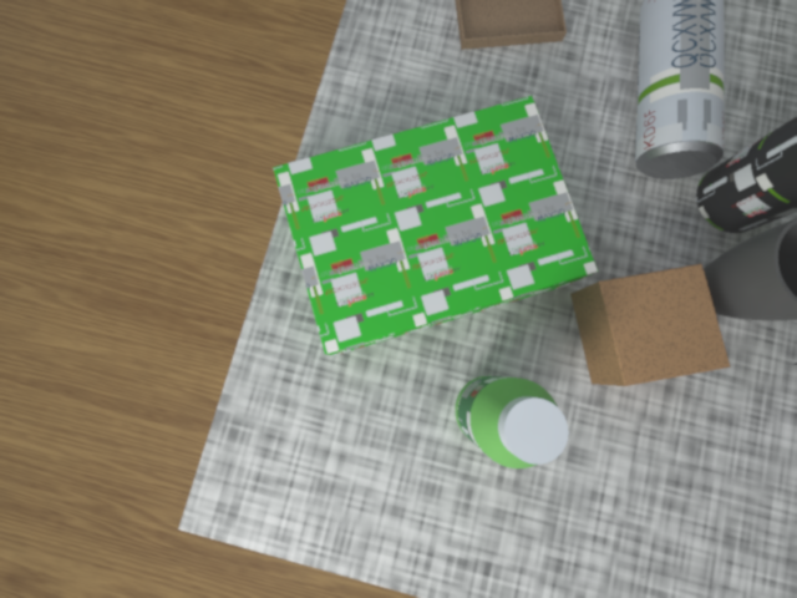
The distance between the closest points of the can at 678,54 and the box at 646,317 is 3.0 inches.
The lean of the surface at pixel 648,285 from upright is 90 deg.
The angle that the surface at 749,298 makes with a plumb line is 4 deg.
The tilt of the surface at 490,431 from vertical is 27 deg.
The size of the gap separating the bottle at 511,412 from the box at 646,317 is 2.0 inches.
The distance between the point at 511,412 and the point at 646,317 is 5.1 inches.
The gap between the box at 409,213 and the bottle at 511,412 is 1.7 inches.
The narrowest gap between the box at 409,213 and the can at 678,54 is 2.6 inches.
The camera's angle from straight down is 9 deg.
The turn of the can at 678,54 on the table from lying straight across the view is 84 deg.
